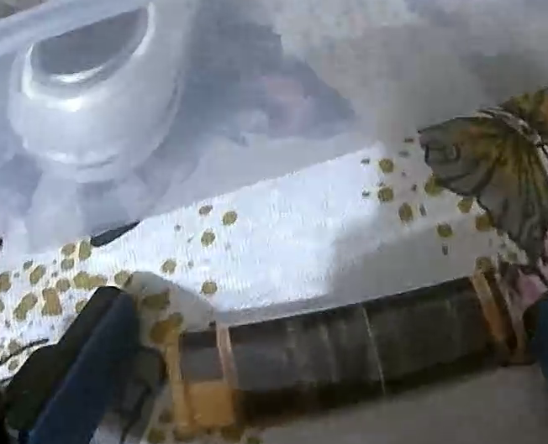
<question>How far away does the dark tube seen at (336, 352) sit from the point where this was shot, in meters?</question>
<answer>0.107</answer>
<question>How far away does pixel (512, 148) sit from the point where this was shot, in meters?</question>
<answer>0.137</answer>
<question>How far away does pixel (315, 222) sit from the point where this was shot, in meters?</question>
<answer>0.129</answer>
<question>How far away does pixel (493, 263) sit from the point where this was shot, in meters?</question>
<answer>0.124</answer>
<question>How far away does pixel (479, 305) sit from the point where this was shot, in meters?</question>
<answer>0.110</answer>
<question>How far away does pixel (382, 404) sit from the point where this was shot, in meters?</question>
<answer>0.111</answer>
